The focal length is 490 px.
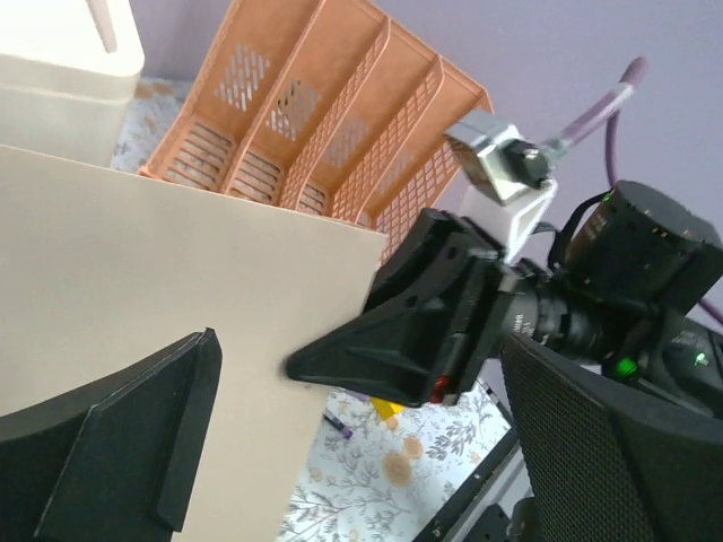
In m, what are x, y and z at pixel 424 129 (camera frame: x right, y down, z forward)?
(0.089, -0.200, 0.687)

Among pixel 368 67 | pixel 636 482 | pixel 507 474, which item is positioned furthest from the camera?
pixel 507 474

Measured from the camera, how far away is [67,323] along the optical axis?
22.0 cm

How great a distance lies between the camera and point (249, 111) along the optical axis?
696 mm

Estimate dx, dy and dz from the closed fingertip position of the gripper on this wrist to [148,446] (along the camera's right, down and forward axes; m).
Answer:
(-0.043, 0.016, -0.049)

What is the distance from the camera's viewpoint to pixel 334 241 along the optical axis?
0.248 m

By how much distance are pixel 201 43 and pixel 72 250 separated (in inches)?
23.99

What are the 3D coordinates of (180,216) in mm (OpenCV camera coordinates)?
(-83, -25, 222)

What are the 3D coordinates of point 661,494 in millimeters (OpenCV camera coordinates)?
(43, 32, 68)

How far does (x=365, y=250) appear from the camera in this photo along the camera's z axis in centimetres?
25.5

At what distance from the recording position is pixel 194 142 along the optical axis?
0.674 metres

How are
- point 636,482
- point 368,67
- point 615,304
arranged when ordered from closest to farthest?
point 636,482
point 615,304
point 368,67

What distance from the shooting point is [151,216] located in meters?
0.218

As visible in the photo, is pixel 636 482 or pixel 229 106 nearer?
pixel 636 482

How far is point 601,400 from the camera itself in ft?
0.288

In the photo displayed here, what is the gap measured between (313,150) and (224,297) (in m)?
0.450

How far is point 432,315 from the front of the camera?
0.849 feet

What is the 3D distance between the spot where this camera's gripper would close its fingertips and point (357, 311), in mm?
121

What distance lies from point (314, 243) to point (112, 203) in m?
0.093

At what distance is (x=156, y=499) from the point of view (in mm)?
104

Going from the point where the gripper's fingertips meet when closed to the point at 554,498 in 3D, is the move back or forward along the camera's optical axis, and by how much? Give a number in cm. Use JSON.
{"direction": "back", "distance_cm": 4.2}

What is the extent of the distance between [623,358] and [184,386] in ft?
0.859

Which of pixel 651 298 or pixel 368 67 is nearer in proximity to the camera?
pixel 651 298

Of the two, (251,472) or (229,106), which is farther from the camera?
(229,106)

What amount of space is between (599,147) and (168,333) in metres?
0.602

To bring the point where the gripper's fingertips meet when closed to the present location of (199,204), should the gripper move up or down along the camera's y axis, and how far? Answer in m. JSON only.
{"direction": "up", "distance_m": 0.050}

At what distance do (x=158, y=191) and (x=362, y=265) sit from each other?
0.106 metres
